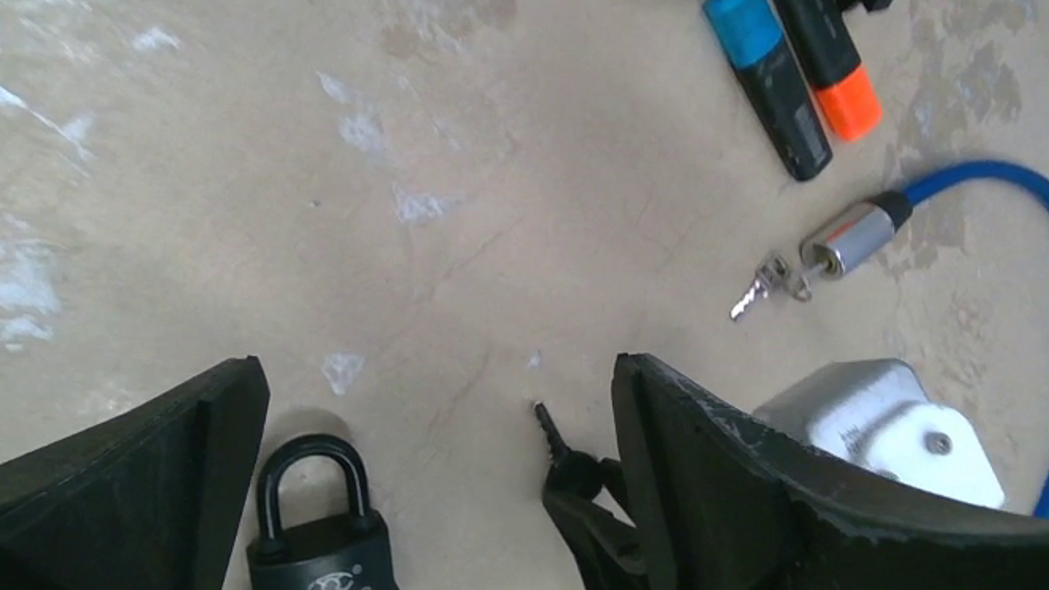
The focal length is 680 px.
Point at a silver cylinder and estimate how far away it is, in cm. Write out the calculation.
Pixel: (855, 233)
Edges: (813, 266), (885, 212)
Size in pixels = sqrt((885 - 813)**2 + (266 - 212)**2) = 90 px
Physical size ~ 4.5 cm
Depth = focal length * physical size / size in pixels = 680 * 4.5 / 90 = 34.0 cm
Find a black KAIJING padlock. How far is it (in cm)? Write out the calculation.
Pixel: (320, 563)
Edges: (257, 540), (386, 528)
Size in pixels = sqrt((386 - 257)**2 + (540 - 528)**2) = 130 px
Physical size ~ 4.8 cm
Depth = focal length * physical size / size in pixels = 680 * 4.8 / 130 = 25.1 cm
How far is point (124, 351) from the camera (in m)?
0.231
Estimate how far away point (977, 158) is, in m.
0.400
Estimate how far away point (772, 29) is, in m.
0.297
